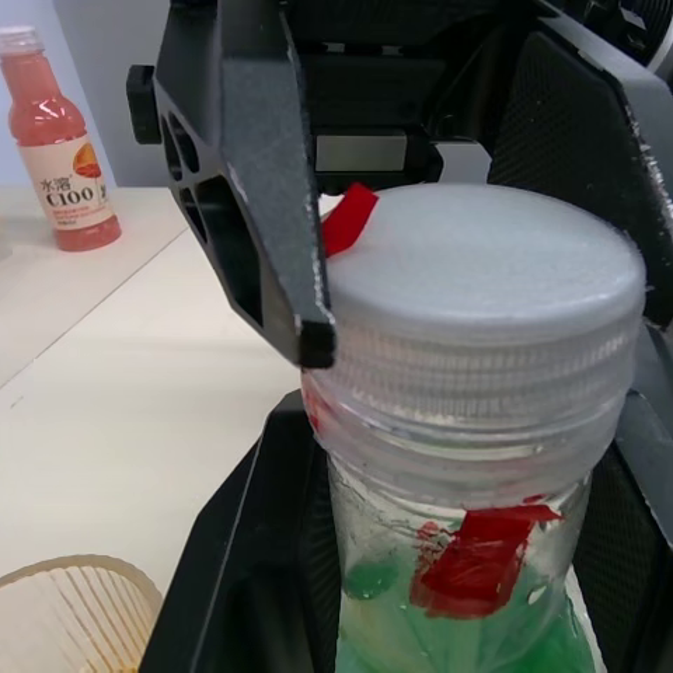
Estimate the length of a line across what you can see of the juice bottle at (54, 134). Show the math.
Actual span ≈ 6.1 cm
Edge pixels: (20, 149), (85, 122)
Span in the image = sqrt((85 - 20)^2 + (149 - 122)^2) = 70 px
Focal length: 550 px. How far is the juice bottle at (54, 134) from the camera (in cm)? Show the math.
Depth = focal length * actual span / span in the image = 550 * 6.1 / 70 = 47.9 cm
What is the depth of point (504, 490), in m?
0.056
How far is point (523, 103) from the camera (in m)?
0.096
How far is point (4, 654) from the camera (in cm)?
14.6
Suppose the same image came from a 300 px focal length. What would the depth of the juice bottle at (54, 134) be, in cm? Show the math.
Depth = focal length * actual span / span in the image = 300 * 6.1 / 70 = 26.1 cm
